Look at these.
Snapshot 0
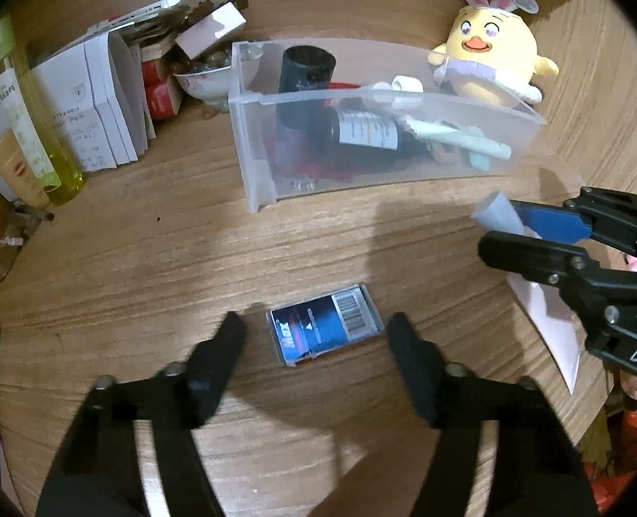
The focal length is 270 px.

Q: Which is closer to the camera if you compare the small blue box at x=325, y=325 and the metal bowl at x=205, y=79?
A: the small blue box
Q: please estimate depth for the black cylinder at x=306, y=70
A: 100 mm
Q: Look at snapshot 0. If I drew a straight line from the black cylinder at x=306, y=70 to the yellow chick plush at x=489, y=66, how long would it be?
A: 300 mm
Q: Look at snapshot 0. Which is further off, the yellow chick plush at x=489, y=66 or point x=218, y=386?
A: the yellow chick plush at x=489, y=66
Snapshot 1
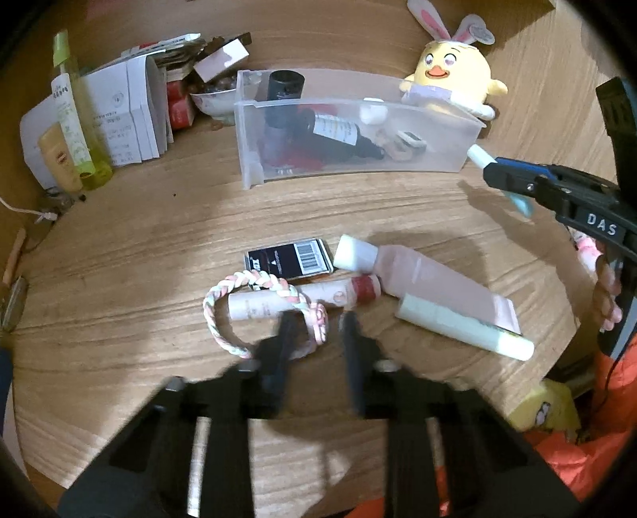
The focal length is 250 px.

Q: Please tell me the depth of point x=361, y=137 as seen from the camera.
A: 193 mm
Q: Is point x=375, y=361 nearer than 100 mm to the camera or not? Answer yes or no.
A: yes
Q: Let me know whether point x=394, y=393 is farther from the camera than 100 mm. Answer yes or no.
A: no
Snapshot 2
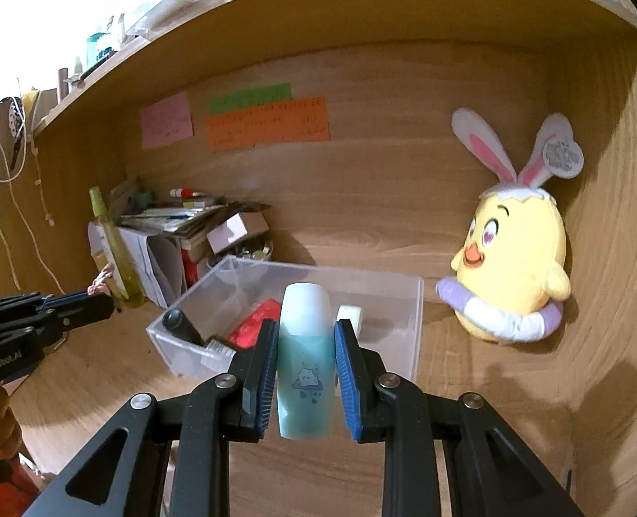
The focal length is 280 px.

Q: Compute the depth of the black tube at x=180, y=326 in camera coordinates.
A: 236 mm
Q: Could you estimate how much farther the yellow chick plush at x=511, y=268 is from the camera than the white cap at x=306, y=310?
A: 102 mm
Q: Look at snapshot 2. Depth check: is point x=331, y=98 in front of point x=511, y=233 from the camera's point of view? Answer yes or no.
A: no
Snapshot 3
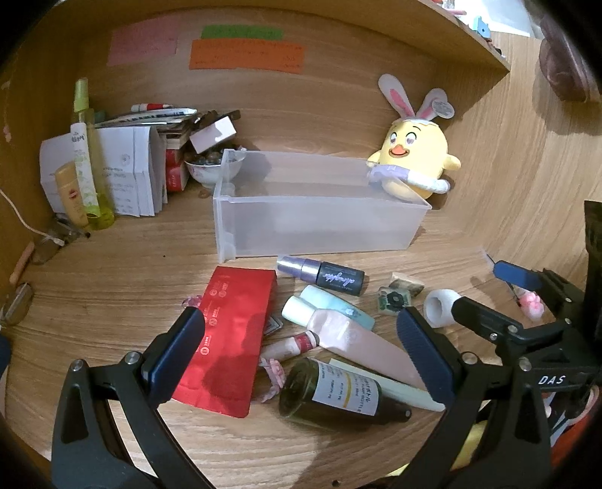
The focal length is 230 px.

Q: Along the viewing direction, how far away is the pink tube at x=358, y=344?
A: 171 mm
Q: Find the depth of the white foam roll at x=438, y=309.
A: 197 mm
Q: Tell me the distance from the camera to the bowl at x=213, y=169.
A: 328 mm
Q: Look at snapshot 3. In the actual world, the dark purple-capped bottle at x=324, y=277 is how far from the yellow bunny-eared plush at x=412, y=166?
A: 298 mm
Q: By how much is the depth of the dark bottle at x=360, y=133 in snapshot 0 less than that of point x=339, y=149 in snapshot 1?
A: 60 mm
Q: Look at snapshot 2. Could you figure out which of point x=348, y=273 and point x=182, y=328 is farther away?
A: point x=348, y=273
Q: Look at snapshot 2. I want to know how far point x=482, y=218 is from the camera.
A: 267 mm
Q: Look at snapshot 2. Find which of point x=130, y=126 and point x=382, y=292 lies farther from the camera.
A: point x=130, y=126
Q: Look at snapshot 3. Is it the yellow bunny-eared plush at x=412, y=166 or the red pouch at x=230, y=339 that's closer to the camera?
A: the red pouch
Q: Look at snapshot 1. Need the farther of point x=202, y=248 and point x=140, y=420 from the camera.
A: point x=202, y=248
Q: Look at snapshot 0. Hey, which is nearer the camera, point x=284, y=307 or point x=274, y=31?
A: point x=284, y=307
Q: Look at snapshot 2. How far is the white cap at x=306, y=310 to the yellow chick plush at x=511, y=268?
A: 219 mm
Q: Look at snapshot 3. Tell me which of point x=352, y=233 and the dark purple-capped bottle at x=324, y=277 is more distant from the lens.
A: point x=352, y=233
